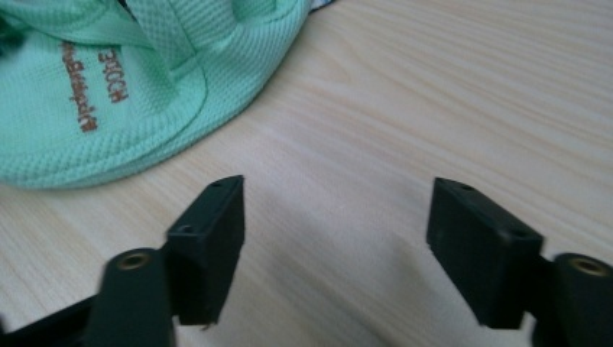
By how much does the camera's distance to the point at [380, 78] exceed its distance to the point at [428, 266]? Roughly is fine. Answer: Roughly 5 centimeters farther from the camera.
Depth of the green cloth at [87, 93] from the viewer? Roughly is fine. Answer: The camera is 16 centimeters from the green cloth at [87, 93].
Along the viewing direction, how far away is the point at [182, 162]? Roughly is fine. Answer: Its depth is about 14 centimeters.
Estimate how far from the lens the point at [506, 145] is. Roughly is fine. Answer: About 14 centimeters.
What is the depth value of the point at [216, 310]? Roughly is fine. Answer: Approximately 7 centimeters.
